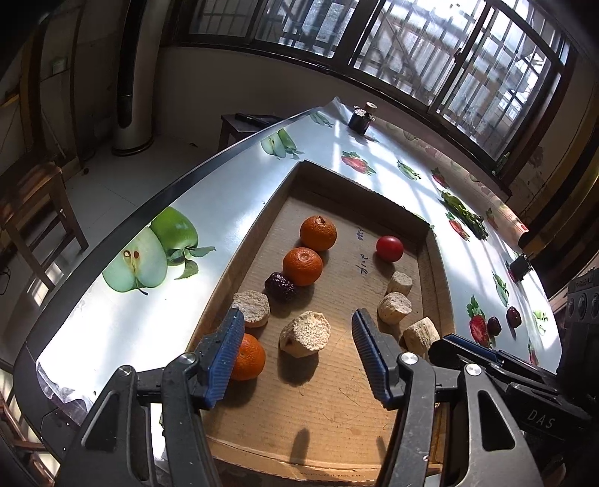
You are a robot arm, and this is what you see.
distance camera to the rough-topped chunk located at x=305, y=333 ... 14.8 cm
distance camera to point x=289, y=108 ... 118.6 cm
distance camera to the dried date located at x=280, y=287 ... 17.3 cm
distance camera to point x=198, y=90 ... 119.9 cm
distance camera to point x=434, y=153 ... 60.1 cm
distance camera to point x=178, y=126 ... 143.6 cm
